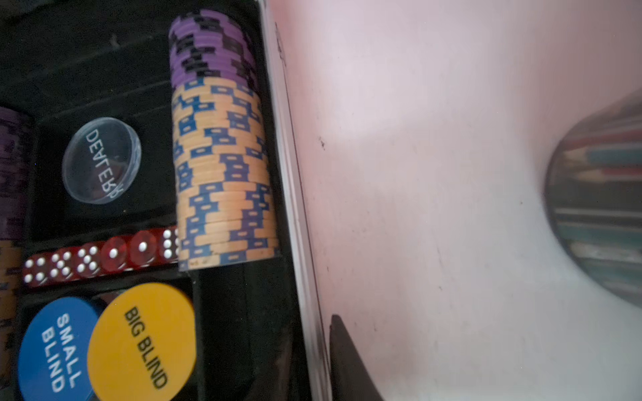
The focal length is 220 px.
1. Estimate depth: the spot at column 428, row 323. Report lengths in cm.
10.5 centimeters
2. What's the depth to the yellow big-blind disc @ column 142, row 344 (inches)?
3.9 inches
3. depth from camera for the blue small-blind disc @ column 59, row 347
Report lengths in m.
0.109 meters
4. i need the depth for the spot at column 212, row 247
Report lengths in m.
0.081 meters
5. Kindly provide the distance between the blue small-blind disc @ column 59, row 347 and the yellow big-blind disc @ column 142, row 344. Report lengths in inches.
1.9 inches
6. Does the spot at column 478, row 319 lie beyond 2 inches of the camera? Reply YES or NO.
YES
